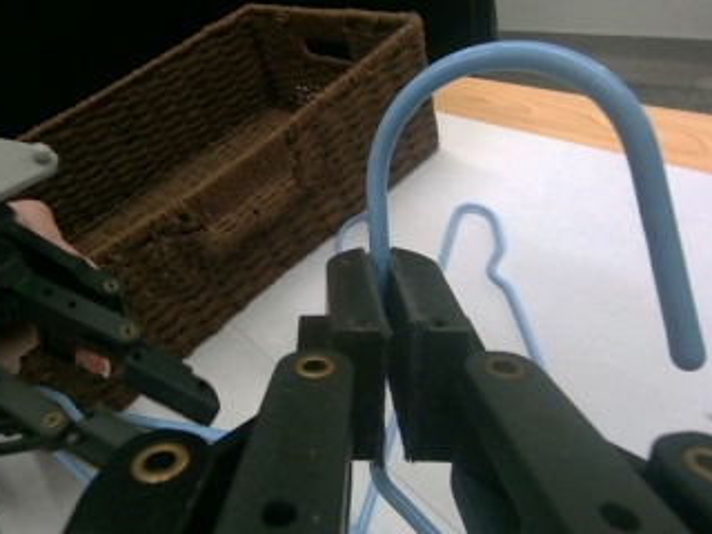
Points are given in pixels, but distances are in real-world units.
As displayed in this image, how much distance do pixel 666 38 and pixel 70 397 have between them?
1819mm

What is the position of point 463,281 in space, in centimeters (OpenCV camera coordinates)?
(7.4, 1.0, 33.9)

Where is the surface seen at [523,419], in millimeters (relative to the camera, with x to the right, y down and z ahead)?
(21, 19, 61)

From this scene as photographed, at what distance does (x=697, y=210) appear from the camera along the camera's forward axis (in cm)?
32.9

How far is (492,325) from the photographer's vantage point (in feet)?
1.016

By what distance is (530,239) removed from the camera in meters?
0.349

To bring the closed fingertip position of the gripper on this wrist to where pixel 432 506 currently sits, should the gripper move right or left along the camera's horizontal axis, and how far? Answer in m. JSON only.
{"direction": "right", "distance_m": 0.035}

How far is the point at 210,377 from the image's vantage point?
1.121 ft

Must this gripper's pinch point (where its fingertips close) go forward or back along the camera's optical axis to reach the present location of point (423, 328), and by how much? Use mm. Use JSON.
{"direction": "back", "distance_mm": 35}

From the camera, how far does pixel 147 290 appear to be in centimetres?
31.5

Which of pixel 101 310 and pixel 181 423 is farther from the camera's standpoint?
pixel 181 423

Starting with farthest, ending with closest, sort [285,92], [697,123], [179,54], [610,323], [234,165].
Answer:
[285,92]
[179,54]
[697,123]
[234,165]
[610,323]

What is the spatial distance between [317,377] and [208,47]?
1.762ft

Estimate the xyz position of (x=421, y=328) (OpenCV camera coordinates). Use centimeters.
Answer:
(1.0, 1.0, 7.8)

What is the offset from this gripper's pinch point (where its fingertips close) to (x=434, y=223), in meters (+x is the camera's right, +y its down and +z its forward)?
(0.059, -0.041, 0.275)

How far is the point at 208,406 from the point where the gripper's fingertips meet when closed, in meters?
0.104

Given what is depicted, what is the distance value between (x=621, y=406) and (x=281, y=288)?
0.241 meters

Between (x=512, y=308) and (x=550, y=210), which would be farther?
(x=550, y=210)

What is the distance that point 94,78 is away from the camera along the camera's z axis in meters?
0.761

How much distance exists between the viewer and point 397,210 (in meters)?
0.409

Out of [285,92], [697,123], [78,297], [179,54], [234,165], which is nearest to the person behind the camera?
[78,297]

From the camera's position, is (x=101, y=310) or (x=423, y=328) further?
(x=101, y=310)

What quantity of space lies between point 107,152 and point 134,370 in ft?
1.294

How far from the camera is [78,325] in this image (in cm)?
18.3

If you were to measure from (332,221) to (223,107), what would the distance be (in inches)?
10.10

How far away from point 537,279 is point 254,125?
0.394 meters

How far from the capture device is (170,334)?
34.1 centimetres
